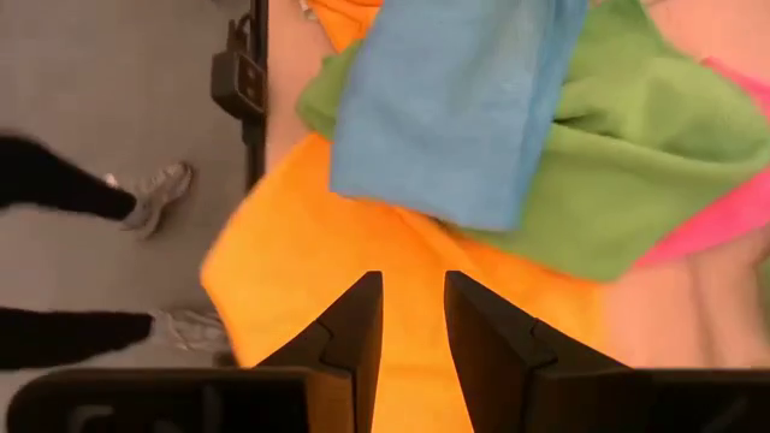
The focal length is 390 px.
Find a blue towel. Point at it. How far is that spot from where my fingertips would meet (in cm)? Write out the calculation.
Where the fingertips would meet: at (419, 285), depth: about 10.9 cm
Blue towel: at (450, 98), depth: about 27.8 cm
Forward = object depth - fingertip depth = 27.8 - 10.9 = 16.9 cm
Right of the fingertips: about 3.9 cm
Down from the fingertips: about -10.5 cm
Distance = sqrt(forward^2 + right^2 + down^2) = sqrt(16.9^2 + 3.9^2 + (-10.5)^2) = 20.3 cm
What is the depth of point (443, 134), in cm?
27.7
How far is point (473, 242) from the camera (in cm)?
30.1
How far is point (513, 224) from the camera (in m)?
0.272
